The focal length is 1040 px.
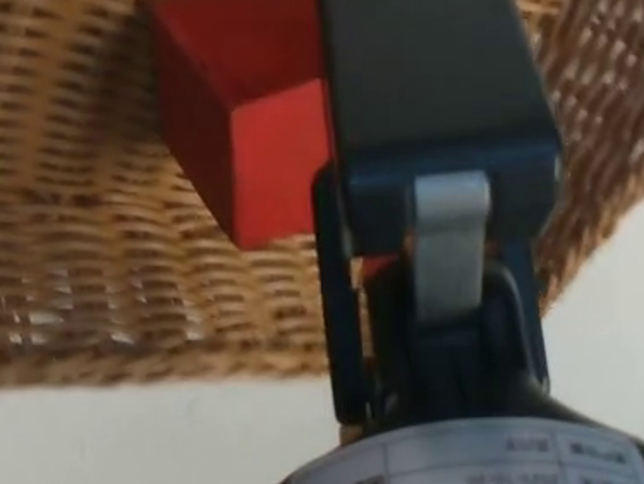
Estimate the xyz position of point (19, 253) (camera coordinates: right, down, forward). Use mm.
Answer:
(-83, 3, 283)

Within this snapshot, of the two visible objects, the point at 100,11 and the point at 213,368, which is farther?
the point at 213,368

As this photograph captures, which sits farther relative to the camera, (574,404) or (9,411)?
(574,404)

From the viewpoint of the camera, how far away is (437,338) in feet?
0.501

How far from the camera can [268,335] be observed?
1.075ft

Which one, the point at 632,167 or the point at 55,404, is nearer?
the point at 632,167

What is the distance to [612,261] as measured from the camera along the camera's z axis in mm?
516

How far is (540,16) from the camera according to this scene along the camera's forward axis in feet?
1.137

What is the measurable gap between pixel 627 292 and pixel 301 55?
0.348m

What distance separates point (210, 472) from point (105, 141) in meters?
0.225

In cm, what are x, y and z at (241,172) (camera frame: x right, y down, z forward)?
(-1.9, -1.7, 25.0)

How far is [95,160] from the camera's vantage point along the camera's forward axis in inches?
11.58

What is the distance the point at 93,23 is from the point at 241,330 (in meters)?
0.106

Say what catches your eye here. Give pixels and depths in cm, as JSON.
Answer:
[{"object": "cube", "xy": [227, 86], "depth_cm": 24.0}]

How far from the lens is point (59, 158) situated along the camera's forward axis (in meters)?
0.287

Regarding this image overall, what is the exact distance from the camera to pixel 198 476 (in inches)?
18.47

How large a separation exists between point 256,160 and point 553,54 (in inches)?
5.64

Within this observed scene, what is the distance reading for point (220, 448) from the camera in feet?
1.515
